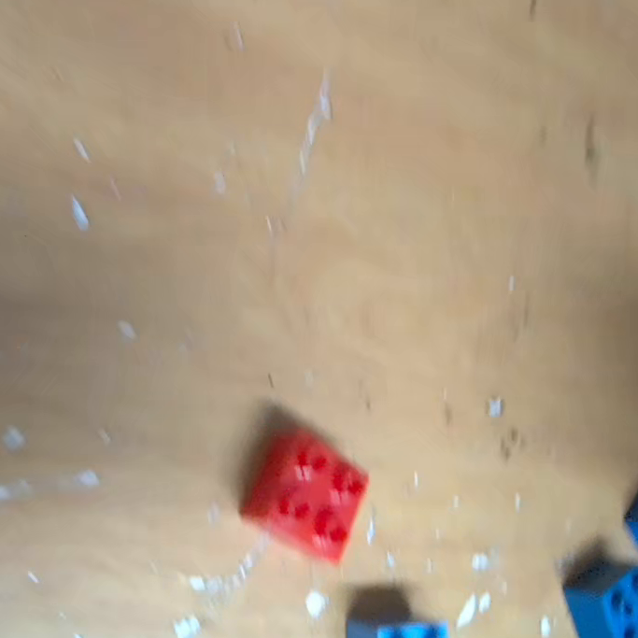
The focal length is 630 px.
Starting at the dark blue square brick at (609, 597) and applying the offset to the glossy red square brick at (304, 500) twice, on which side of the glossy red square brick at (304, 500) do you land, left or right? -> left
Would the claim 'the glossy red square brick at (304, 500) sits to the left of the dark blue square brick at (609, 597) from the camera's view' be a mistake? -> no
